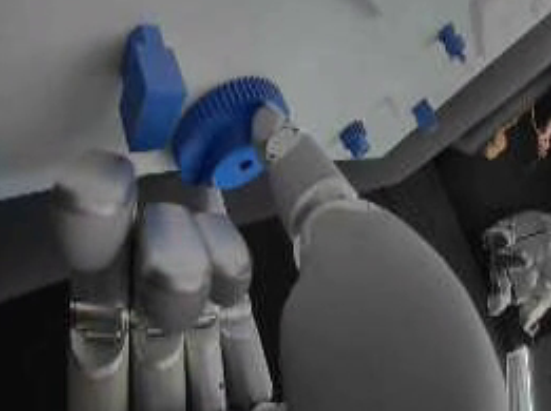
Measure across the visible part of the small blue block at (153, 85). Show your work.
Actual size ≈ 3.1 cm
Opposite edges: (150, 151), (156, 27)
Size in the image = √((156 − 150)² + (151 − 27)²) = 124 px
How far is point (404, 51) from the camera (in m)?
0.155
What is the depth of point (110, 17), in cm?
6.4
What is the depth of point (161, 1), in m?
0.068
